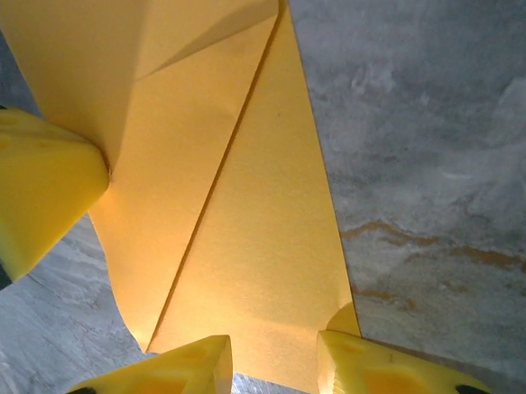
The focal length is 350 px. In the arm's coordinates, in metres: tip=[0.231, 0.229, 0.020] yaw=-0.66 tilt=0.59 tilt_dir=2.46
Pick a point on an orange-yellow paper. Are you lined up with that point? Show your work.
Orange-yellow paper: at (213, 218)
Going straight down, the gripper lands at: (289, 334)
Offset right in the image ≈ -0.023 m
Offset up in the image ≈ 0.031 m
Image right, in the arm's axes = (cos(yaw), sin(yaw)) = (cos(-0.66), sin(-0.66)) = (0.790, -0.613)
Image up, in the arm's axes = (-sin(yaw), cos(yaw)) = (0.613, 0.790)
Move = offset right × image right + offset up × image up = -0.023 × (0.790, -0.613) + 0.031 × (0.613, 0.790) = (0.001, 0.039) m
New position = tip + move = (0.231, 0.229) + (0.001, 0.039) = (0.232, 0.268) m
Distance to move = √(0.001² + 0.039²) = 0.039 m
Lined up (within 0.02 m)? 0.039 ≥ 0.02, so no
